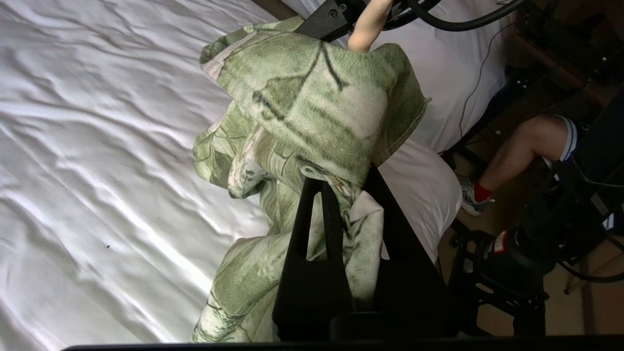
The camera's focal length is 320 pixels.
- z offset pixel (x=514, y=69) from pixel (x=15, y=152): 76.7 cm.
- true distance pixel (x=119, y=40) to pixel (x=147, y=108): 14.8 cm.
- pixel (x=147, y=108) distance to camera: 46.0 cm.
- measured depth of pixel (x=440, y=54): 106.1 cm.
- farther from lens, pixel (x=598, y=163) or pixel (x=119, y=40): Pixel (x=119, y=40).
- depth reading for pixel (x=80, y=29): 49.0 cm.
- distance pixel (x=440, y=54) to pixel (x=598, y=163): 83.5 cm.
